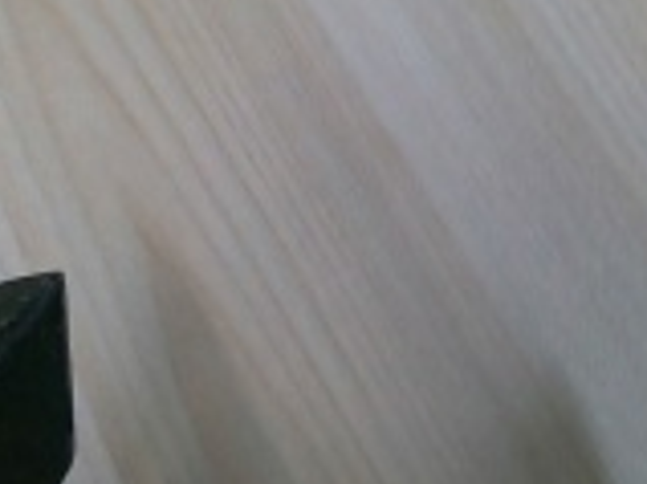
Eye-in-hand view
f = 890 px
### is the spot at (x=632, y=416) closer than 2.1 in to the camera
Nope.

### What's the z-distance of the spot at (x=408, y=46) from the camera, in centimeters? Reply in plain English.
The estimated depth of the spot at (x=408, y=46) from the camera is 13.7 cm.

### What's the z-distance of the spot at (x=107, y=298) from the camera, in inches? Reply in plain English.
The spot at (x=107, y=298) has a depth from the camera of 5.0 in.

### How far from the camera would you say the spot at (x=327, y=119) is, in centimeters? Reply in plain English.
The spot at (x=327, y=119) appears at a camera distance of 13.4 cm.

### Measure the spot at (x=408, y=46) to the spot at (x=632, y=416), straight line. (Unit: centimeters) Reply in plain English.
distance from the spot at (x=408, y=46) to the spot at (x=632, y=416) is roughly 6.4 cm

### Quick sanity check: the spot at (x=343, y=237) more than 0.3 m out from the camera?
Nope.

